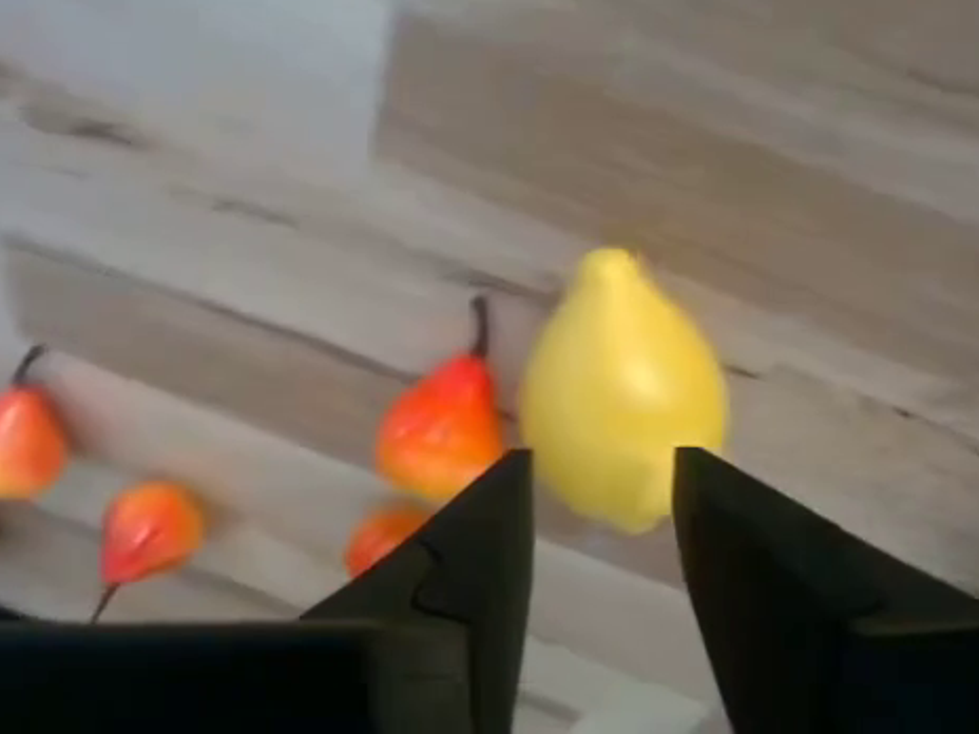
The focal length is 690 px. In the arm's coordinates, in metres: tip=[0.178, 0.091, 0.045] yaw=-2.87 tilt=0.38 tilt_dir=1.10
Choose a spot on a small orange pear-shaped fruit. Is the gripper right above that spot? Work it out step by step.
Small orange pear-shaped fruit: at (9, 441)
Where the gripper would land: (662, 294)
Gap right in the picture ≈ -0.188 m
Gap up in the picture ≈ -0.064 m
Picture right, in the arm's axes = (cos(yaw), sin(yaw)) = (cos(-2.87), sin(-2.87)) = (-0.963, -0.268)
Picture up, in the arm's axes = (-sin(yaw), cos(yaw)) = (0.268, -0.963)
Move = gap right × picture right + gap up × picture up = -0.188 × (-0.963, -0.268) + (-0.064) × (0.268, -0.963) = (0.164, 0.112) m
New position = tip + move = (0.178, 0.091) + (0.164, 0.112) = (0.342, 0.203) m
Length of the move = √(0.164² + 0.112²) = 0.199 m
Lined up (within 0.02 m)? 0.199 ≥ 0.02, so no
